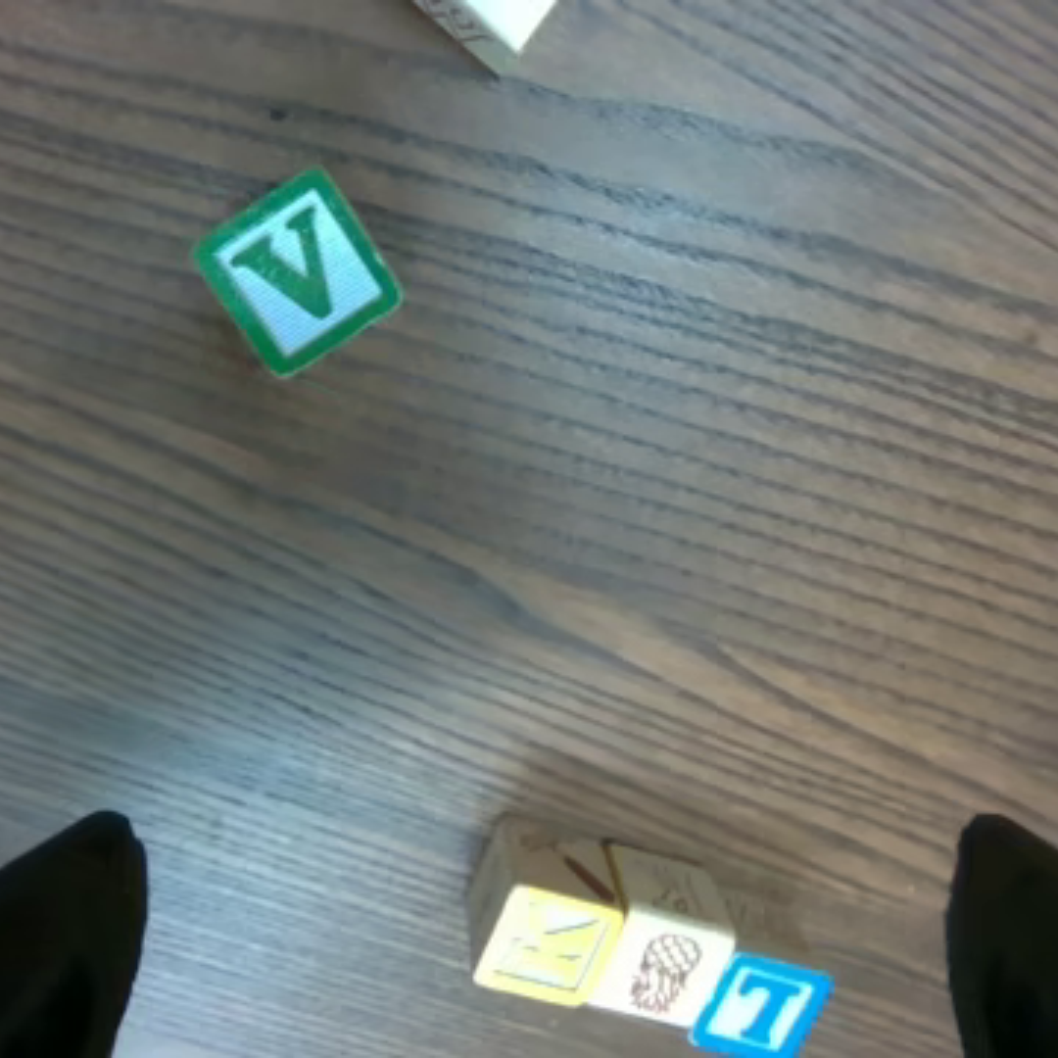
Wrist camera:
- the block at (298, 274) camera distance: 180mm
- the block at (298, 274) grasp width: 30mm
